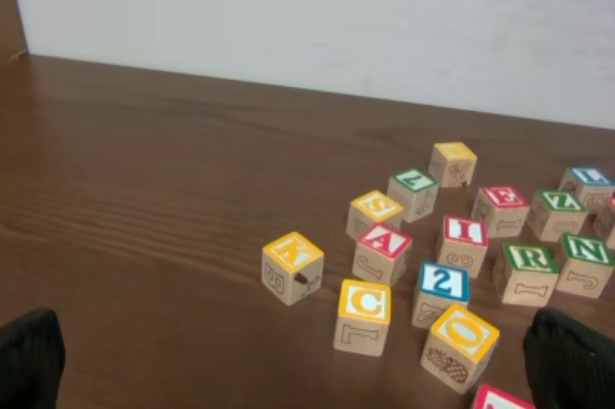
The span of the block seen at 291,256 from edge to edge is 0.043 metres.
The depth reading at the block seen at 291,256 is 0.309 metres.
